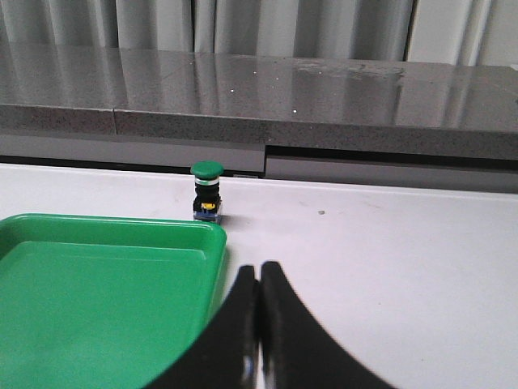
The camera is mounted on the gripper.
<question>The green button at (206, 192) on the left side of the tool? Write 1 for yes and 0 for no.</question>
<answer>1</answer>
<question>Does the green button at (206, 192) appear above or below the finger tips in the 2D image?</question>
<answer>above</answer>
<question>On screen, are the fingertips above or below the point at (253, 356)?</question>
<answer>above</answer>
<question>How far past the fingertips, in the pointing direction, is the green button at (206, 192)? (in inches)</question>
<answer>~13.1 inches</answer>
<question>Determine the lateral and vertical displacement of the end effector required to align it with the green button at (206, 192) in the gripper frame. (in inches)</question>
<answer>left by 2.4 inches, down by 3.9 inches</answer>
